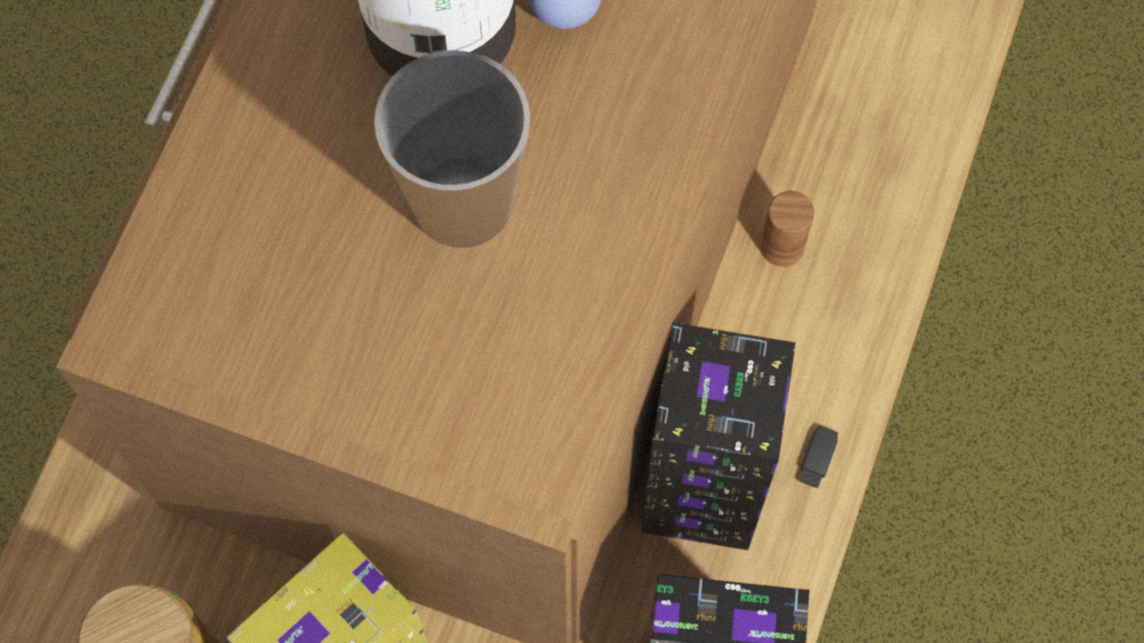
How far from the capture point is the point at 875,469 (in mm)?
2369

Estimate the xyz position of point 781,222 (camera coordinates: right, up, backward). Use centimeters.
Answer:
(14.3, 6.7, -138.2)

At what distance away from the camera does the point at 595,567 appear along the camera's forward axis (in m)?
1.26

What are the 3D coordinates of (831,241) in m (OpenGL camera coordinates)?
(0.186, 0.057, -1.447)

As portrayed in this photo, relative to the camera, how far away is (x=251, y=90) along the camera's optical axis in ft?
3.81

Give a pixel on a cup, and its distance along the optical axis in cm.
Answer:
(455,143), 112.5 cm

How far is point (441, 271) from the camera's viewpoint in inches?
44.14

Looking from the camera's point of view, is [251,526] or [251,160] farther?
[251,526]

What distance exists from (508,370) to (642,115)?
17.1 cm

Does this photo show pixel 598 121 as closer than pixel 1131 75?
Yes

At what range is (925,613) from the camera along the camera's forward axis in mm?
2310

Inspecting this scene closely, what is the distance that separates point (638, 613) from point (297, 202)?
0.40 m

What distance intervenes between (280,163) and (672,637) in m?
0.35

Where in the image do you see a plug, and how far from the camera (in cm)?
[819,455], 138.3 cm

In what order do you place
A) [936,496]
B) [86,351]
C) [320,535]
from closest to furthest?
[86,351]
[320,535]
[936,496]

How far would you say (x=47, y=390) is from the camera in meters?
2.40

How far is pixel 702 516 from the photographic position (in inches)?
51.48

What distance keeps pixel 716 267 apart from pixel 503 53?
1.017 feet

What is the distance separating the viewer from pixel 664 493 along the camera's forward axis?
1.27 meters
